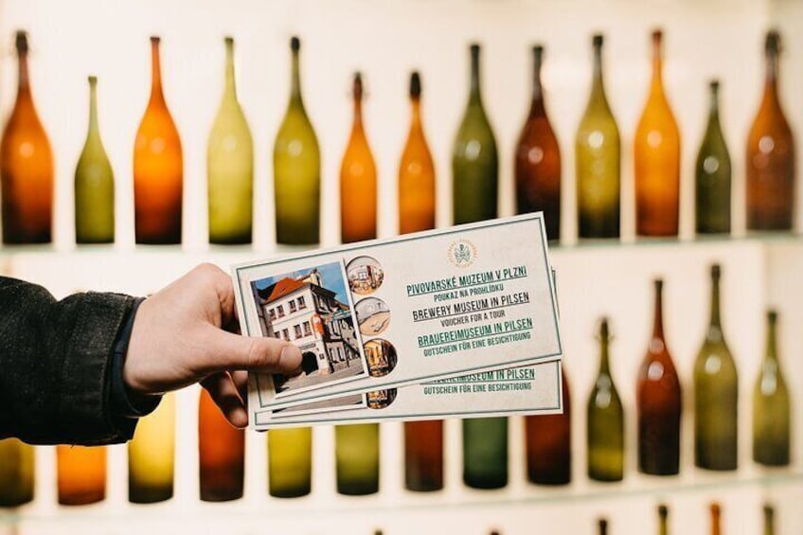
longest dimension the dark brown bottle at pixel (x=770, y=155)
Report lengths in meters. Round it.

approx. 0.3 m

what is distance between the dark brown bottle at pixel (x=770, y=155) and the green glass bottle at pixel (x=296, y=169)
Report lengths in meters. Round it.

approx. 0.7 m

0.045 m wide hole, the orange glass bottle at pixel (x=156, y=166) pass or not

nope

